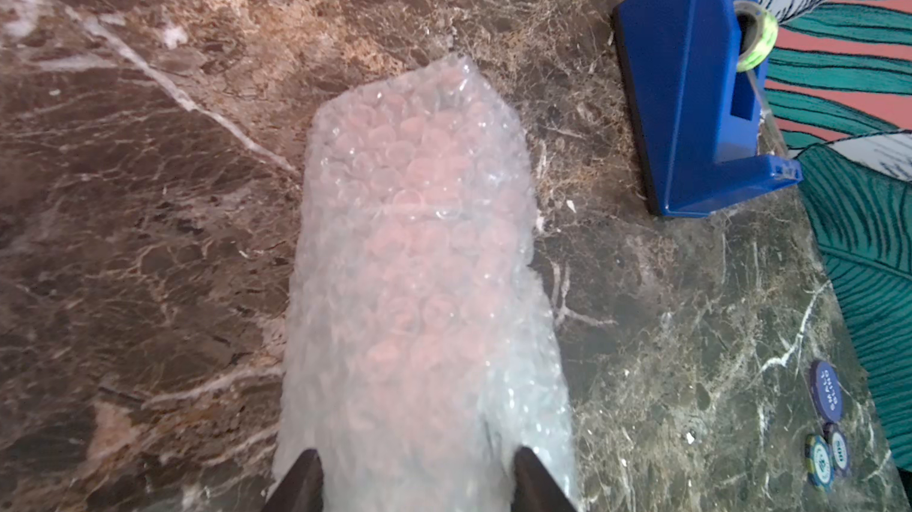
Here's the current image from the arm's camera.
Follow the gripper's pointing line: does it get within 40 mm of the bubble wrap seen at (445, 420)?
yes
